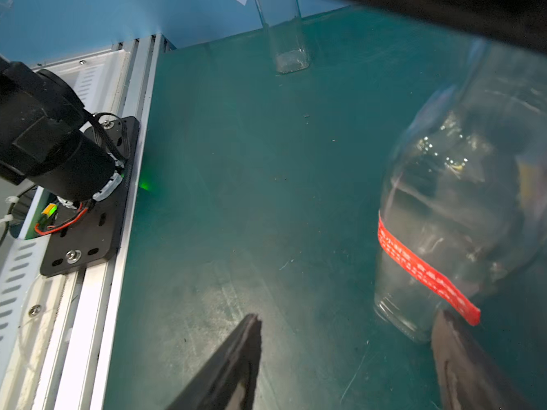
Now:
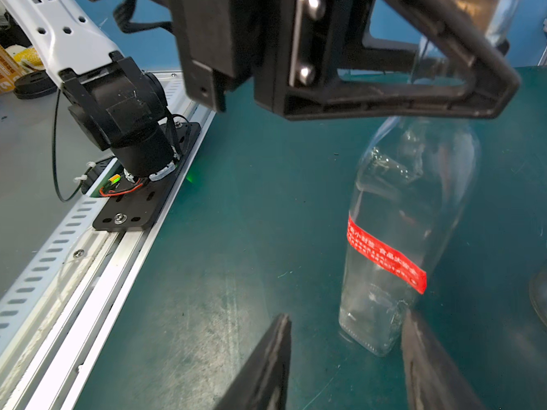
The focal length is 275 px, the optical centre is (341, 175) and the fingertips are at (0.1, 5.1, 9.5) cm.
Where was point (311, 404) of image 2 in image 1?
[349, 388]
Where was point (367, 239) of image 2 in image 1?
[401, 249]
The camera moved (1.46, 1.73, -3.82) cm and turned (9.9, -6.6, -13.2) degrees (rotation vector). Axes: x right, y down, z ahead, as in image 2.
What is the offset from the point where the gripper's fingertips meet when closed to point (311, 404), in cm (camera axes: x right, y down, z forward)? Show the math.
Match in image 1: (349, 388)
Lens distortion: small
With the camera's turn undone = (349, 388) rotated by (-9.9, 6.6, 13.2) degrees = (321, 475)
Shift in y = 475 − 404 = 71 px
Pixels from centre = 475 − 175 = 300 px
Depth = (focal length × move down − pixels from centre × move ahead) ÷ shift = (275 × 1.73 − 300 × (-3.82)) ÷ 71 = (475.75 − (-1146)) ÷ 71 = 1621.75 ÷ 71 = 22.8 cm
Right of the camera ≈ -2.5 cm
Down from the camera ≈ 17.7 cm
Offset = (right, down, depth) − fingertips = (-2.5, 17.7, 22.8) − (0.1, 5.1, 9.5) = (-2.6, 12.6, 13.3) cm
Would the fingertips close on that exact spot? no
